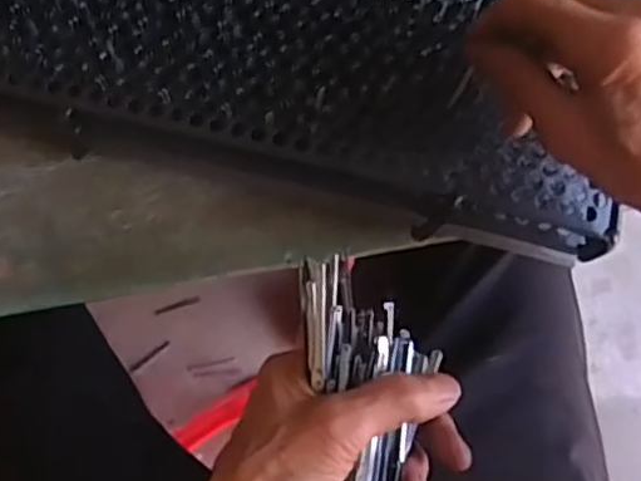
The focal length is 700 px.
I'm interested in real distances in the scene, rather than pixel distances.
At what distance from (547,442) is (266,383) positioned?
0.242 meters

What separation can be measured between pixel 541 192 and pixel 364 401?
0.537 ft

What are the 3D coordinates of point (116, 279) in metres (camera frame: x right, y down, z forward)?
(-0.130, 0.025, 0.432)

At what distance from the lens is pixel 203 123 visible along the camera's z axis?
38.4 cm

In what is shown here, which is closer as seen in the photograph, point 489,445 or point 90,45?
point 90,45

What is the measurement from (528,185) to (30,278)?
11.57 inches

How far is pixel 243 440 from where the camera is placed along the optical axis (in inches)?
12.52

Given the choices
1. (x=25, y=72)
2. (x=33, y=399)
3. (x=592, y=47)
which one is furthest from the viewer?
(x=33, y=399)

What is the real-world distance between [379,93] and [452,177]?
0.059 metres

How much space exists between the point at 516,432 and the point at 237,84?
30.1 cm

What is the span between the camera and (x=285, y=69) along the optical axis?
382 mm

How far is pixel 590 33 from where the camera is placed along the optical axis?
0.297 m

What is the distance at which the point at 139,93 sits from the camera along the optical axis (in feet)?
1.220

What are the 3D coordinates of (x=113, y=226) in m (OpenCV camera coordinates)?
(-0.132, -0.008, 0.434)

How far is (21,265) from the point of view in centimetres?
41.8

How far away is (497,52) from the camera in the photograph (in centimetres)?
33.4

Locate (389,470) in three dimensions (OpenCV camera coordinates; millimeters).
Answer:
(27, 101, 333)

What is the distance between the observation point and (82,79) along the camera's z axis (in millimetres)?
367

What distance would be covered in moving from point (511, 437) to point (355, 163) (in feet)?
0.770

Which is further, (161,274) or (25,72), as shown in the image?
(161,274)

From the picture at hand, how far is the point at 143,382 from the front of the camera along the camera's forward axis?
101.3cm

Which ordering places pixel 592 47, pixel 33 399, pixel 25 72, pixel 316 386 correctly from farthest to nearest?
pixel 33 399, pixel 25 72, pixel 316 386, pixel 592 47

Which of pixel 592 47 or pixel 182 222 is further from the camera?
pixel 182 222
